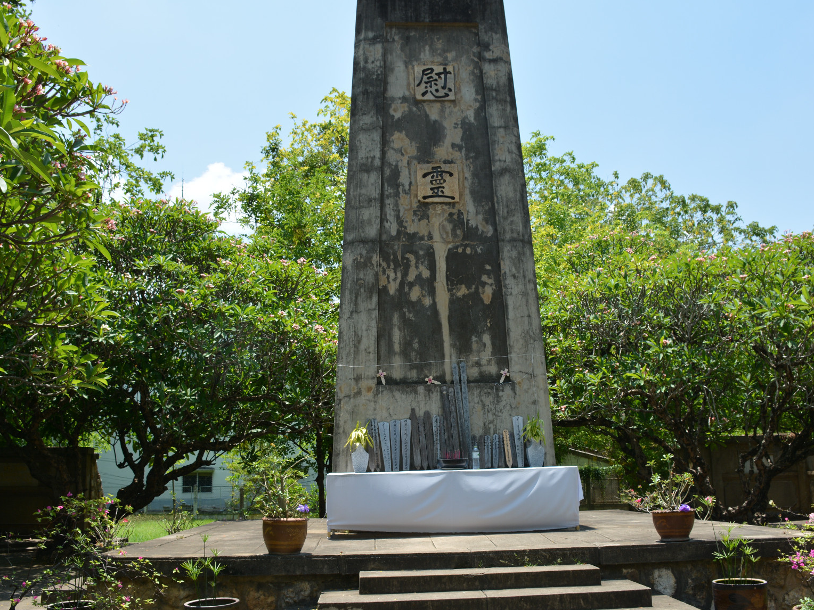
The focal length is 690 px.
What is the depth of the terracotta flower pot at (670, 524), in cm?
557.8
